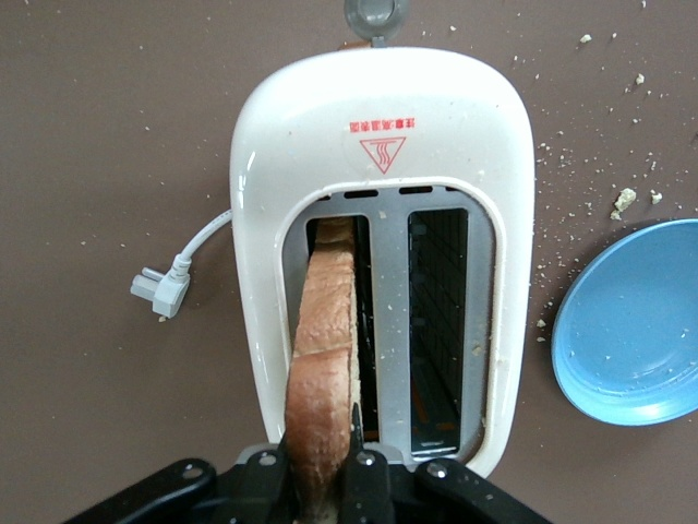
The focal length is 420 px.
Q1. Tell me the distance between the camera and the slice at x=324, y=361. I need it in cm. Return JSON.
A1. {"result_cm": 13.4}

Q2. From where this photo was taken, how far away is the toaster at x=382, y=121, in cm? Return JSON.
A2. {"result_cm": 15.4}

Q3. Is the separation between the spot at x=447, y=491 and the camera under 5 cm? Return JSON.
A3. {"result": false}

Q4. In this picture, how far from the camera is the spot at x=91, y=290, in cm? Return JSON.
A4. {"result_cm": 33.4}

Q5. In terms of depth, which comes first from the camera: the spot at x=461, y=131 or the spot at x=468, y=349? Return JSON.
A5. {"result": "spot at x=461, y=131"}

